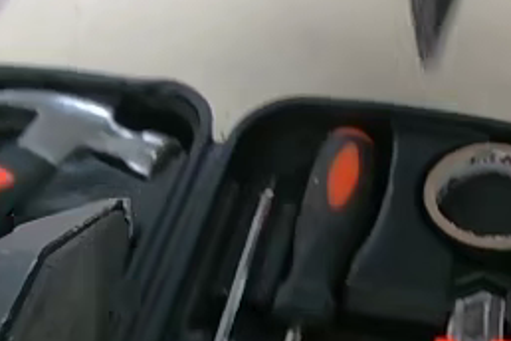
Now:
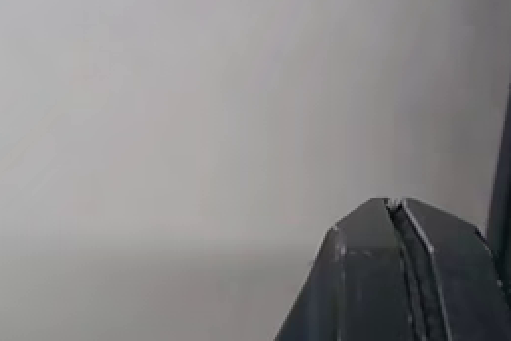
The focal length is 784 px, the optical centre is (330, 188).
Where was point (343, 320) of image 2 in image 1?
on the gripper
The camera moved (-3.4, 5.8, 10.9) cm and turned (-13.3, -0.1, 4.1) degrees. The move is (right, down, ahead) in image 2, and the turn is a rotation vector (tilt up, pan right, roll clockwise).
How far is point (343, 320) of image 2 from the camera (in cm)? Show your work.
Match in image 1: it moves with the camera, so can't triangulate
Estimated depth ≈ 6.6 cm
